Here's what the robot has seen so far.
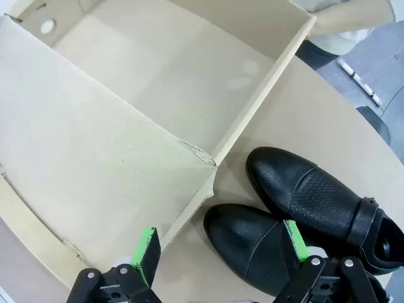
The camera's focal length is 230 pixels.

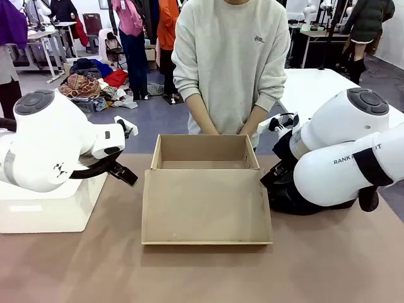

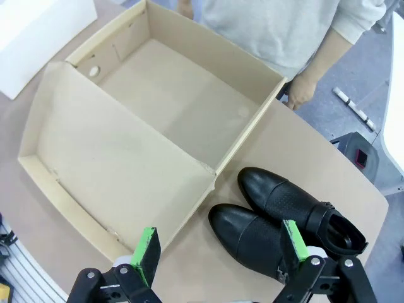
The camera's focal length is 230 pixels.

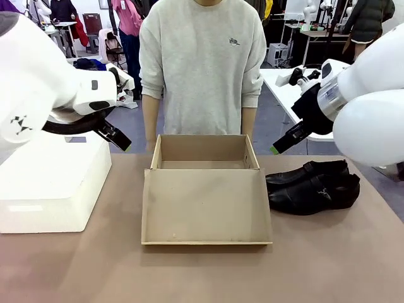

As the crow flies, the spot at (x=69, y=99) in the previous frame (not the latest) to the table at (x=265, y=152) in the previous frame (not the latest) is 14.8 in.
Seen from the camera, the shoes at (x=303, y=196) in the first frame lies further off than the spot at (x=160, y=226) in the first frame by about 2.0 in.
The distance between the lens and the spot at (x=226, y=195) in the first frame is 11.0 in.
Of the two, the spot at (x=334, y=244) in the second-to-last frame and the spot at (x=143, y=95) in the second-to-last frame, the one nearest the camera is the spot at (x=334, y=244) in the second-to-last frame.
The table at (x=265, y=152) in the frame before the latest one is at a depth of 17.4 in.
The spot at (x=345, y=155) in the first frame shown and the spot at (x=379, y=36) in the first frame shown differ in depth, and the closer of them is the spot at (x=345, y=155) in the first frame shown.
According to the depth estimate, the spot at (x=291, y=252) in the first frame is 4.2 in from the camera.
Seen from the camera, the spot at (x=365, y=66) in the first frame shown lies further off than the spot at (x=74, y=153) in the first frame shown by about 46.2 in.
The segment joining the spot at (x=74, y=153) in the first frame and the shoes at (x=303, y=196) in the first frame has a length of 9.3 in.
